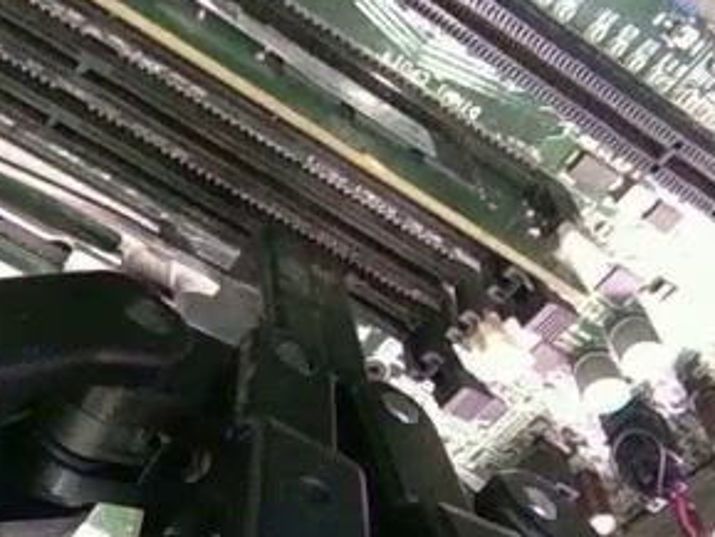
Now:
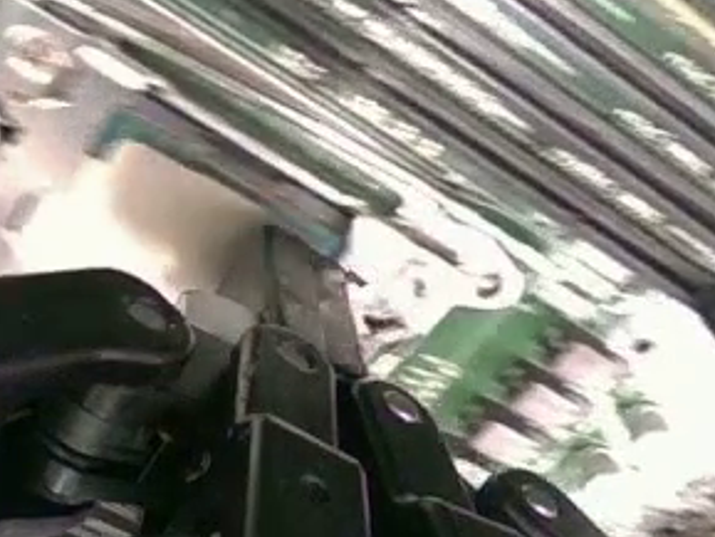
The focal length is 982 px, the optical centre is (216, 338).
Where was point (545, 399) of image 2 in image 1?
hidden
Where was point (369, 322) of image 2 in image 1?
hidden
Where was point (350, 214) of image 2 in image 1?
[65, 248]
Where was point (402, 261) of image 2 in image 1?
hidden
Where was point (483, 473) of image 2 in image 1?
hidden
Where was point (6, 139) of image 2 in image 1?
out of view
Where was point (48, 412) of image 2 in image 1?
on the gripper
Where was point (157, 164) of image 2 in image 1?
out of view
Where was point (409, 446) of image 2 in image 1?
on the gripper
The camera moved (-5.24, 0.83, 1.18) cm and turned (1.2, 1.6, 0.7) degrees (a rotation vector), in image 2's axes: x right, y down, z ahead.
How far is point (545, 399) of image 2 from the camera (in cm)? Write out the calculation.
Match in image 1: hidden, so can't triangulate
Depth by eye ≈ 17.7 cm
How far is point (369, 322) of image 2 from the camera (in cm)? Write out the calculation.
Match in image 1: hidden, so can't triangulate
Depth by eye ≈ 17.0 cm
